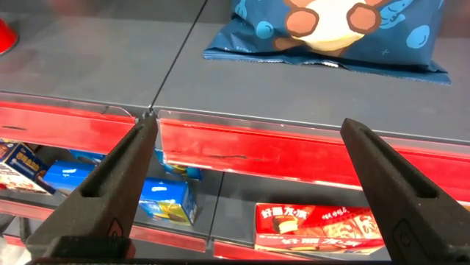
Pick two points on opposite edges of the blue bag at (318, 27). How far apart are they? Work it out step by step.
Real span ≈ 16.1 cm
Endpoints: (232, 19), (435, 40)
Span in pixels = √((435 − 232)² + (40 − 19)²) = 204 px
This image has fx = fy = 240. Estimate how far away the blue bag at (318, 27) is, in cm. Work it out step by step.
Distance = focal length × real span / span in pixels = 240 × 16.1 / 204 = 18.9 cm
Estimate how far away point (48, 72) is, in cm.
23.3
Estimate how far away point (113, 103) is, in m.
0.20
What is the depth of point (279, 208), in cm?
44.0
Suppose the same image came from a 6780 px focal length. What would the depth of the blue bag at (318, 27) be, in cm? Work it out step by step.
Distance = focal length × real span / span in pixels = 6780 × 16.1 / 204 = 535.1 cm
